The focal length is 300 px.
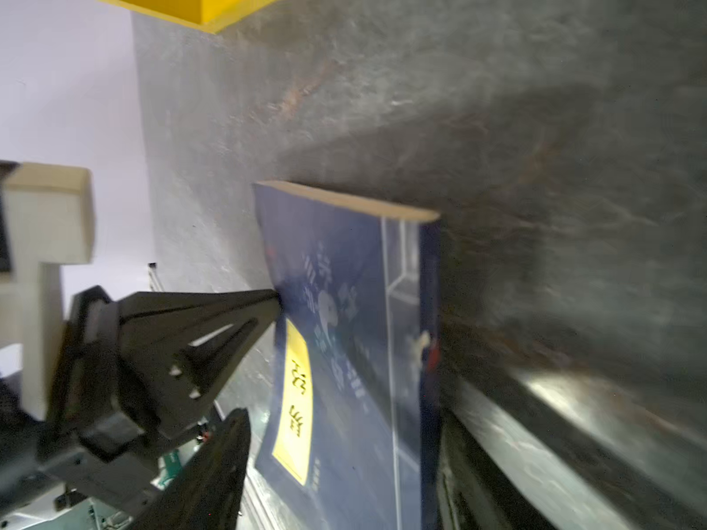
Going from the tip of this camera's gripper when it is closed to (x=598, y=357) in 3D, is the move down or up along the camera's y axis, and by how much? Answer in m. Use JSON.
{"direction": "up", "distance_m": 0.025}

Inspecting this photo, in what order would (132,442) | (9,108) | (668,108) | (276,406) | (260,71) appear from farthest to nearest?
(9,108), (276,406), (260,71), (132,442), (668,108)

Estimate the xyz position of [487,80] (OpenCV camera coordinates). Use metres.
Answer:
(0.039, -0.050, 0.087)

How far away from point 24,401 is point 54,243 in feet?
0.232

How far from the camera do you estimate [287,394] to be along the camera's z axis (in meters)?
0.201

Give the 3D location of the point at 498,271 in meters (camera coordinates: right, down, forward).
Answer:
(0.045, 0.002, 0.095)

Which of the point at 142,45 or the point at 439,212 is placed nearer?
the point at 439,212

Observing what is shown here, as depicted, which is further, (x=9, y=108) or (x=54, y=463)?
(x=9, y=108)

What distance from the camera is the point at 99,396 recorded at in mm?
120

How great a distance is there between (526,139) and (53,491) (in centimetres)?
23.5

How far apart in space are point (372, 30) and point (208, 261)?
264mm

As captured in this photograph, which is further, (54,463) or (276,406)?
(276,406)

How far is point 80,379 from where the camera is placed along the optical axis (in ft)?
0.417

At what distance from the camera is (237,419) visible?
85 mm

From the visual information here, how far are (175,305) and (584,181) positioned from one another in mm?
184

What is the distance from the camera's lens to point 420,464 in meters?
0.101

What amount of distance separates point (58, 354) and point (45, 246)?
0.068 meters

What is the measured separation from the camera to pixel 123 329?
145 millimetres

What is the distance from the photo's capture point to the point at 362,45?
116 millimetres

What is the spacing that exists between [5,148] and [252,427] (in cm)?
48.8

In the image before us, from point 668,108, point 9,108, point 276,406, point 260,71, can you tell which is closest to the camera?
point 668,108

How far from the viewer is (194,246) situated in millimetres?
334

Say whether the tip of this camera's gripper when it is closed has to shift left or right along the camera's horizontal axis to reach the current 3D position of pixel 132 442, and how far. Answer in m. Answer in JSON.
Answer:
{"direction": "left", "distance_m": 0.093}

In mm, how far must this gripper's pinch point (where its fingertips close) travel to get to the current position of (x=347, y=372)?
42

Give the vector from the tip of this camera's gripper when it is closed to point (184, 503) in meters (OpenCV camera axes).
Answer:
(-0.028, -0.003, -0.037)

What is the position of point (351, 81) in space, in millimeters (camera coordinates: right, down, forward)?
(-1, -73, 123)

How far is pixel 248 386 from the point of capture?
0.278m
